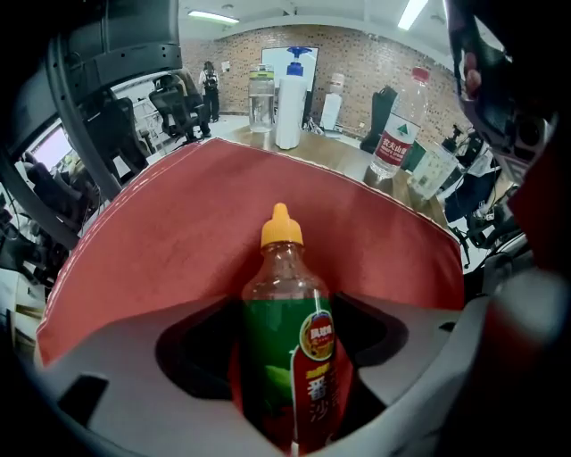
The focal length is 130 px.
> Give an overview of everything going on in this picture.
A gripper is around a sauce bottle above a red covering on a table, with several other bottles standing farther back. Behind the table is a room with office chairs, a brick-patterned wall and ceiling lights. A person in dark clothes stands in the background.
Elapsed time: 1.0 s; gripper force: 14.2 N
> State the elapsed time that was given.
The elapsed time is 1.0 s.
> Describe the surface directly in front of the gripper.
It is a red covering with light stitching along its edge, lying on a wooden table.
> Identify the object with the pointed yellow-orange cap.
It is a squeeze bottle of sauce with a green and red label.
> Work out how far the point seen at <287, 349> is from the camera's viewpoint. Give it in inches.
2.5 in
